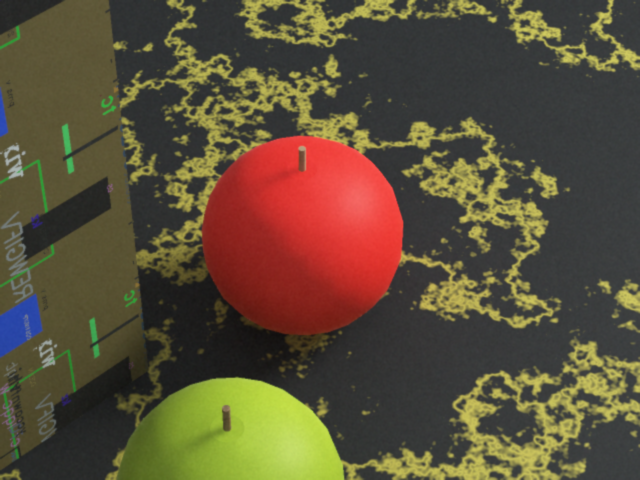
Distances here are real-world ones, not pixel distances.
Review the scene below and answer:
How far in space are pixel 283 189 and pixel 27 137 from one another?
11.6 cm

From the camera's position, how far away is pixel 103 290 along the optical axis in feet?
1.952

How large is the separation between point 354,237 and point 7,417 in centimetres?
13.3

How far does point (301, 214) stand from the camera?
609mm

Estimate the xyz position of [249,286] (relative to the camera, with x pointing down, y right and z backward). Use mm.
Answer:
(16, -25, -618)

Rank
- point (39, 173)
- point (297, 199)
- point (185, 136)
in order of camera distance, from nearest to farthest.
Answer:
1. point (39, 173)
2. point (297, 199)
3. point (185, 136)

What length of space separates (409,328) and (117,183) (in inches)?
5.62

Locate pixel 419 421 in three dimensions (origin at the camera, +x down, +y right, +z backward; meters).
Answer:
(0.065, 0.035, -0.628)

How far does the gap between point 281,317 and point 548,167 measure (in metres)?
0.152

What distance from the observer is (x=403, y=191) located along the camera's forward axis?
70.6 centimetres

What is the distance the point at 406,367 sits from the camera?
2.115 feet

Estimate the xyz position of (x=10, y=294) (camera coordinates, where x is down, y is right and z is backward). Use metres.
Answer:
(0.017, -0.098, -0.561)

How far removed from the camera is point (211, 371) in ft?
2.110

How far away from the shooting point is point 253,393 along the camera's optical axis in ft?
1.822

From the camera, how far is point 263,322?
63.0 cm

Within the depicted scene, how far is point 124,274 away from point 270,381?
0.075 meters

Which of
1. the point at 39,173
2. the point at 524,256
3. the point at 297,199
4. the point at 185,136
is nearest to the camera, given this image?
the point at 39,173

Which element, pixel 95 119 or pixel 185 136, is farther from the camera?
pixel 185 136

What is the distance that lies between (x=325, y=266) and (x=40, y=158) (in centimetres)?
12.0

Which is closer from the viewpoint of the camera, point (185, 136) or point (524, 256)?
point (524, 256)

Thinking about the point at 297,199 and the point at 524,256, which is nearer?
the point at 297,199

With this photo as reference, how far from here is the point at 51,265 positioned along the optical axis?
22.34 inches

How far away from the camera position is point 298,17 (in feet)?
2.556
